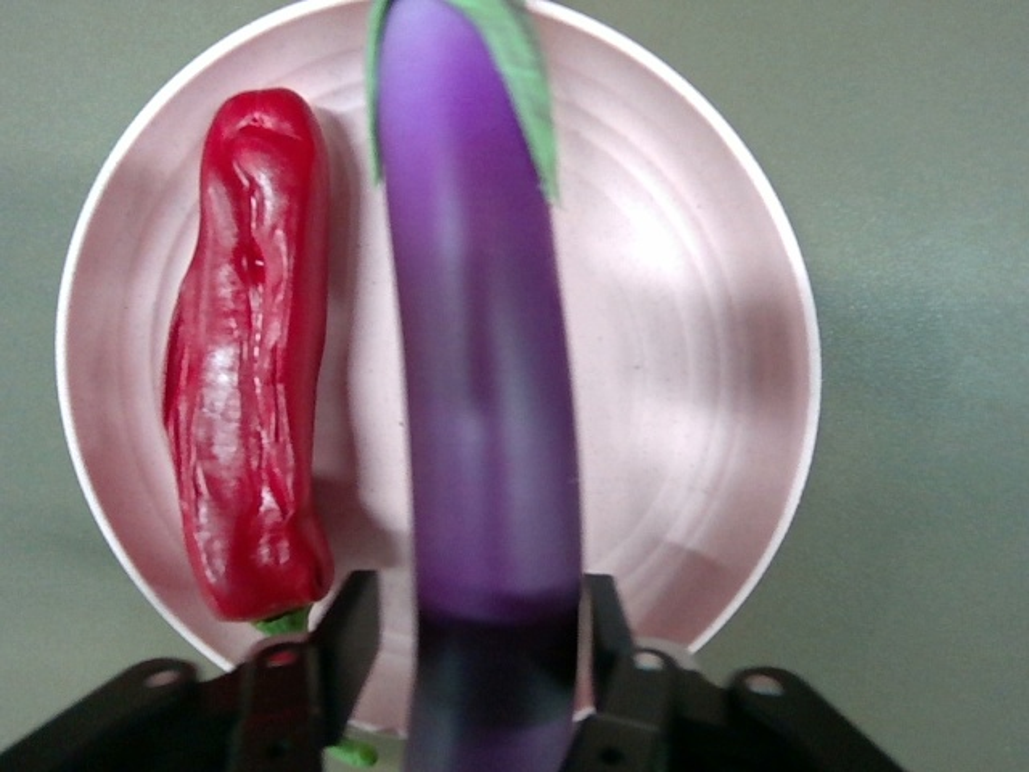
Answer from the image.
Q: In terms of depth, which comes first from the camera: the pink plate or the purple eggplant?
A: purple eggplant
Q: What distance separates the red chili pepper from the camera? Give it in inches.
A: 6.1
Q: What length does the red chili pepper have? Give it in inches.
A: 5.2
